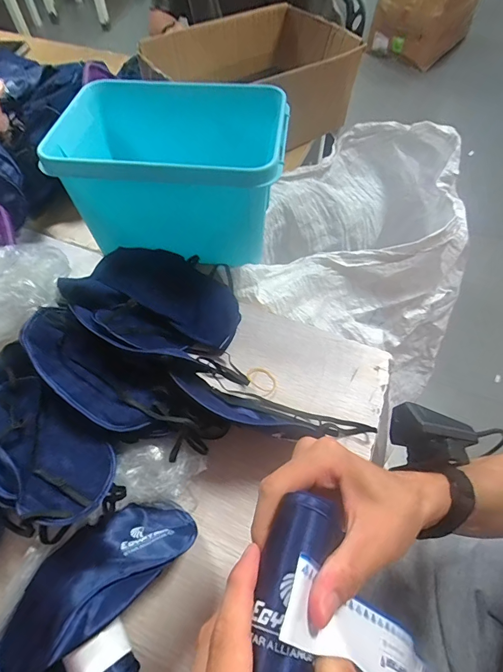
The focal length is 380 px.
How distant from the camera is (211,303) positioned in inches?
19.09

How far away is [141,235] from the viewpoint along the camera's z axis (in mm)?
523

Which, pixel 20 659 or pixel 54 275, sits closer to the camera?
pixel 20 659

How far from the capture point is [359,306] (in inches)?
25.49

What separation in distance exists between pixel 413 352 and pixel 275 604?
644 mm

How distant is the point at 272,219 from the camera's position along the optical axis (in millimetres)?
636

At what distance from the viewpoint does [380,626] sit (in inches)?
8.72

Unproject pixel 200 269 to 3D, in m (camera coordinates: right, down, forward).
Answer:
(-0.070, -0.091, 0.527)

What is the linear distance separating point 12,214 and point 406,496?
611mm

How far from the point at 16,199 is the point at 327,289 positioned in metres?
0.480

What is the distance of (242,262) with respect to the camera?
550 mm

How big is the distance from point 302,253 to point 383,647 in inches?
24.09

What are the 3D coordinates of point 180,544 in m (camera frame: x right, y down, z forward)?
(-0.061, 0.179, 0.330)

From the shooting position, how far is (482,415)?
1.438 metres

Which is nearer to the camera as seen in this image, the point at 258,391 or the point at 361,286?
the point at 258,391

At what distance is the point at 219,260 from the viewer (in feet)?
1.797

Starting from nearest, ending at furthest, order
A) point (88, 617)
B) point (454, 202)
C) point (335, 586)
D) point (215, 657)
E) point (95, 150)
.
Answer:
point (215, 657)
point (335, 586)
point (88, 617)
point (95, 150)
point (454, 202)

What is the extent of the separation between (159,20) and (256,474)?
1.172 metres

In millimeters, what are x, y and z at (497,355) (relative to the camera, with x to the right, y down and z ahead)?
(913, 71, 1423)

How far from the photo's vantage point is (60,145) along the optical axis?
46.1cm

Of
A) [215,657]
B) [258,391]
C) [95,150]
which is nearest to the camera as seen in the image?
[215,657]

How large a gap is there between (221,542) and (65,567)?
0.440ft

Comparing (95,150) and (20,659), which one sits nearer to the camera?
(20,659)
